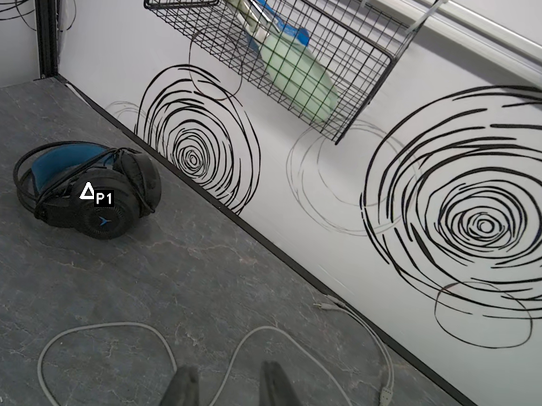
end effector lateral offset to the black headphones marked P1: 0.189 m left.
